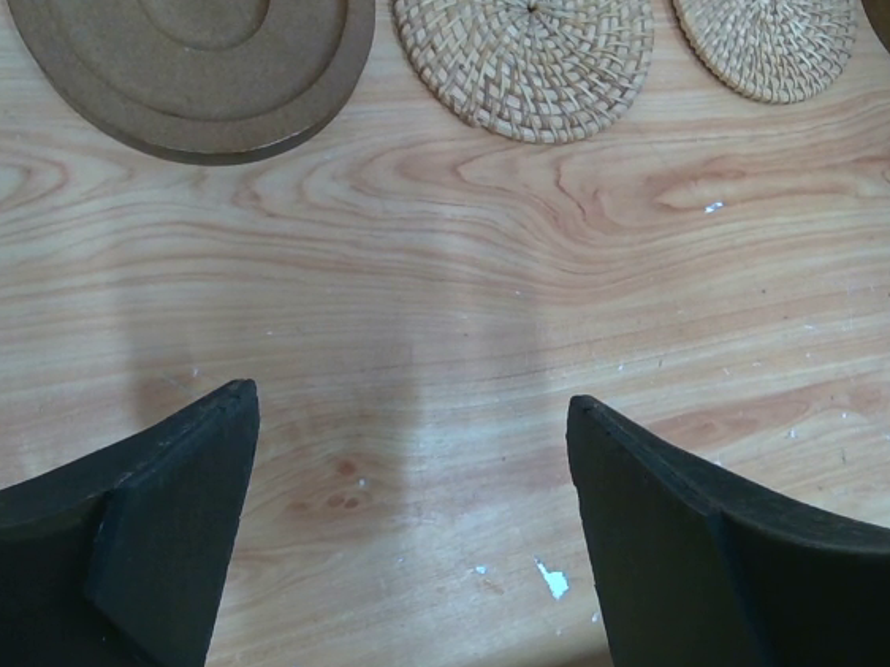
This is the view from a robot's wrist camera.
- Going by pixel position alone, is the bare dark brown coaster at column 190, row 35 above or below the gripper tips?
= above
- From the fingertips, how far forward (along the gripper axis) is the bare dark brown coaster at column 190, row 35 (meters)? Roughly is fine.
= 0.11
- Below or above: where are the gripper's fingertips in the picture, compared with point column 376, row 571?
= above
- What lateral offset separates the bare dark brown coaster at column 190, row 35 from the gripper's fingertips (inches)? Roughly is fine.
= left: 3
